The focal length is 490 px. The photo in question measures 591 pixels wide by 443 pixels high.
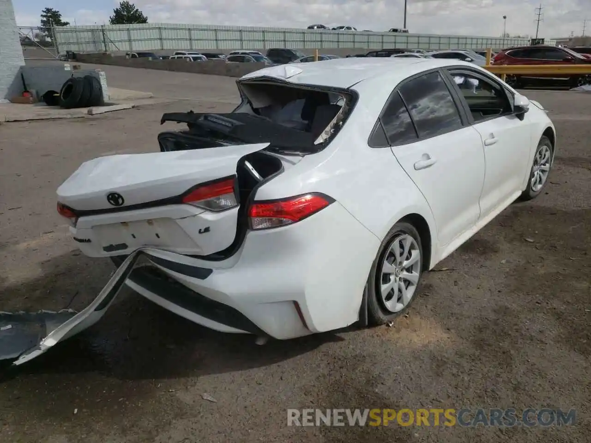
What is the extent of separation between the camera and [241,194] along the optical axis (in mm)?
2756

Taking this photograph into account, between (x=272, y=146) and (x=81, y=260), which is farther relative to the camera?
(x=81, y=260)

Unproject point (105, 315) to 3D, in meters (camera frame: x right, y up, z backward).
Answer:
(-1.37, -0.68, -3.52)

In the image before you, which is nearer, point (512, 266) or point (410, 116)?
point (410, 116)

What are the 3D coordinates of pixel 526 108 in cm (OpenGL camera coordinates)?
(217, 106, -460)

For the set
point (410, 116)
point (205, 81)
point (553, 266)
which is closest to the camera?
point (410, 116)

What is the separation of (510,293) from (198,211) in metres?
2.45

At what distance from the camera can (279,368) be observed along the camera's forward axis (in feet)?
9.51

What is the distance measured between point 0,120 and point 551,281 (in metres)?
12.7

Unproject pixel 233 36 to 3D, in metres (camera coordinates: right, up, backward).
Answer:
(-6.07, 18.08, -47.69)

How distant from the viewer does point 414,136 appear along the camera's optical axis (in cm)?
334

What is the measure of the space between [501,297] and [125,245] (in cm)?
264

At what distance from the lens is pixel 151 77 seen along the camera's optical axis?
2638 centimetres

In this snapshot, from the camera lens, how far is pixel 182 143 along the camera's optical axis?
3330 millimetres

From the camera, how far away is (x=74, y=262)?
14.3 feet

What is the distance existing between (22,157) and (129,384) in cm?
715

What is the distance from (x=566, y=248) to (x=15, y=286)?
471 cm

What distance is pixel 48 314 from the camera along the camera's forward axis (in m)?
3.15

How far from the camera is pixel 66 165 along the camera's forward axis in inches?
307

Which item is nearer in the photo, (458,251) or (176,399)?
(176,399)

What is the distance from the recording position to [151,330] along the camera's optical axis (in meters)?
3.32

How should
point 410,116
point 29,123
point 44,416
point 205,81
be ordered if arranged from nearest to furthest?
point 44,416 < point 410,116 < point 29,123 < point 205,81

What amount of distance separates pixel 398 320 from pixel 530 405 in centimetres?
99
